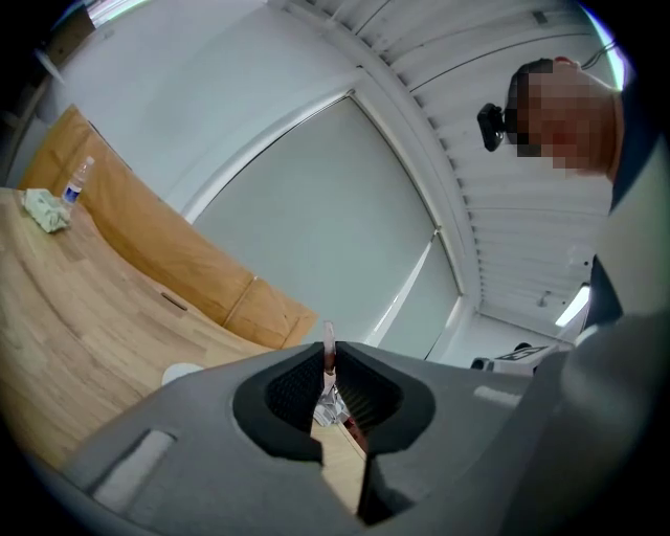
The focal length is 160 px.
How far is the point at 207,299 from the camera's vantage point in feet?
1.889

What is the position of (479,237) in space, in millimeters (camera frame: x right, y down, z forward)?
(2114, -432, 1781)

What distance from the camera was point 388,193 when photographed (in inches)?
51.46

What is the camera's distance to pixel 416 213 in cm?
154.4

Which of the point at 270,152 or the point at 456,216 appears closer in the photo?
the point at 270,152

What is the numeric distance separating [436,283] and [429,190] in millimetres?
1231

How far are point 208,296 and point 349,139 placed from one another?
1.387 m

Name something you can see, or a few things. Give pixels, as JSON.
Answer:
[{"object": "plate", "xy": [182, 372]}]

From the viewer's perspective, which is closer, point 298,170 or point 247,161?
point 247,161

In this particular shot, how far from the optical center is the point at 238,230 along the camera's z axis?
77.6 cm

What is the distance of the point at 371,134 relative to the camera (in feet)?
3.726

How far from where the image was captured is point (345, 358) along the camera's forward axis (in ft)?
0.299

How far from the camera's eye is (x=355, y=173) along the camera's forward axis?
3.630 ft

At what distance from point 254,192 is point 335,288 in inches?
32.70

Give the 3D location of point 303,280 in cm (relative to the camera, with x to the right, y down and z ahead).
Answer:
(-19.9, 8.6, 102.4)

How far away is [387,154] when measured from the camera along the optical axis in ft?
4.114

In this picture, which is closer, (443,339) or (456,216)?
(456,216)

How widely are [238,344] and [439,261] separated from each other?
2316 millimetres
